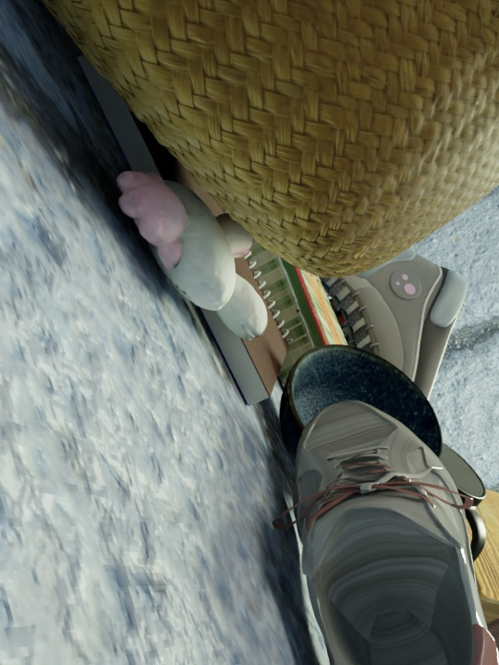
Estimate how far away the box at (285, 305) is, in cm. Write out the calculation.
Edge pixels: (223, 214), (284, 374)
Real size: about 14.7 cm
Size in pixels = sqrt((284 - 223)^2 + (374 - 214)^2) = 171 px
Focal length: about 850 px
Depth = focal length * real size / size in pixels = 850 * 14.7 / 171 = 73.1 cm
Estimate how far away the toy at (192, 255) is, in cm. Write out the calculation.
Edge pixels: (119, 199), (267, 308)
Real size: about 9.3 cm
Size in pixels = sqrt((267 - 119)^2 + (308 - 199)^2) = 184 px
Depth = focal length * real size / size in pixels = 850 * 9.3 / 184 = 43.0 cm
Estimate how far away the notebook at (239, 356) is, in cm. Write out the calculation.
Edge pixels: (84, 56), (252, 403)
Real size: about 25.0 cm
Size in pixels = sqrt((252 - 84)^2 + (403 - 56)^2) = 386 px
Depth = focal length * real size / size in pixels = 850 * 25.0 / 386 = 55.1 cm
